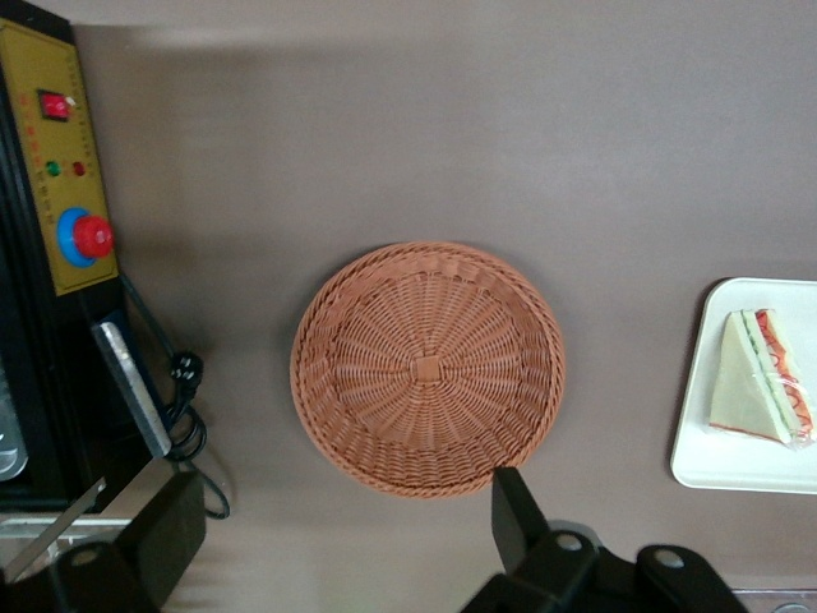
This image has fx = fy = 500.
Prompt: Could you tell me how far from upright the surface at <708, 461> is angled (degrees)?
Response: 89°.

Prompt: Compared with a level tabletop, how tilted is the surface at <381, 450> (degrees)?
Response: 46°.

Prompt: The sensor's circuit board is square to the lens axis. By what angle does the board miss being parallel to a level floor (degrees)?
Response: 14°.

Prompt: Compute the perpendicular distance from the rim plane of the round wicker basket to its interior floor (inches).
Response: 1.7 inches.

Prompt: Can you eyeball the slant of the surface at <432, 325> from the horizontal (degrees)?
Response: 0°.

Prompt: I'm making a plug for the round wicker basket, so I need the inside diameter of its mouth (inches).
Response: 10.9 inches.

